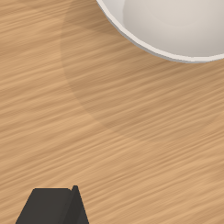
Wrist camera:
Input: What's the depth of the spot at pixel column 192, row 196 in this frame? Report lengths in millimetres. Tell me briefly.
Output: Maybe 298 mm.
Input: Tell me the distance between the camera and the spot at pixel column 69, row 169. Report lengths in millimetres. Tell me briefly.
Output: About 300 mm from the camera.
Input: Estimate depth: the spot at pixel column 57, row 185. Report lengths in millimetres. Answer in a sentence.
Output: Its depth is about 298 mm.
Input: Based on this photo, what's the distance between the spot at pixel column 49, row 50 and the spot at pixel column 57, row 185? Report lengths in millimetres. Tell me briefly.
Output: ~112 mm
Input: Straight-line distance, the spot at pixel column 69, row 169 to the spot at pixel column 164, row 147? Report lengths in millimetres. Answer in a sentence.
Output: That's roughly 83 mm.
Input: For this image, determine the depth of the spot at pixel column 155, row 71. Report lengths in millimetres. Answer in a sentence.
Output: The spot at pixel column 155, row 71 sits about 311 mm away.
